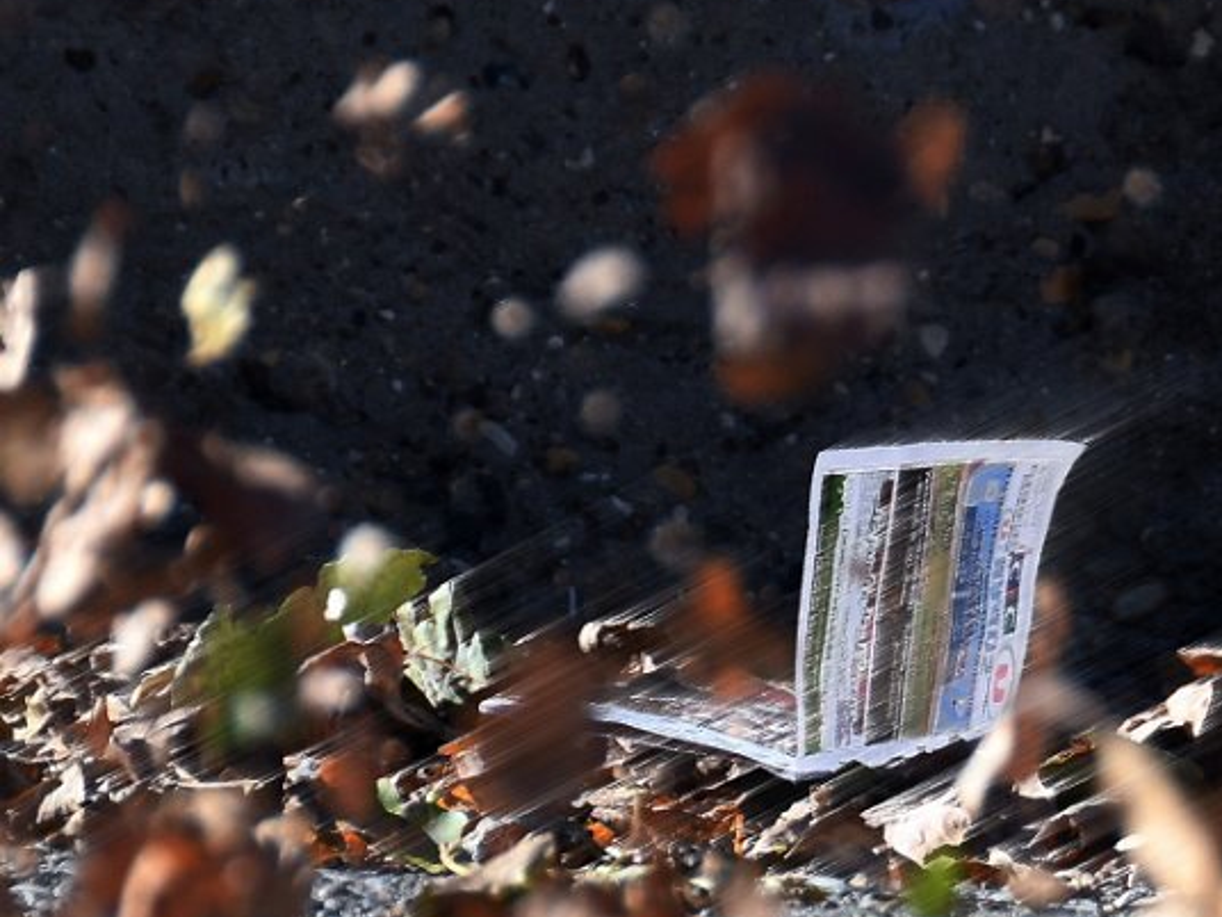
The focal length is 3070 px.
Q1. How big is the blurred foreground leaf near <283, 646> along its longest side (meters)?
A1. 0.12m

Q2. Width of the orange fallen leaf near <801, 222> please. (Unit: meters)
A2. 0.11m

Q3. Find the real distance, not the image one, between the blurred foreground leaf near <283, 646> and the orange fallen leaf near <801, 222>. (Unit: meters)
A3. 0.29m

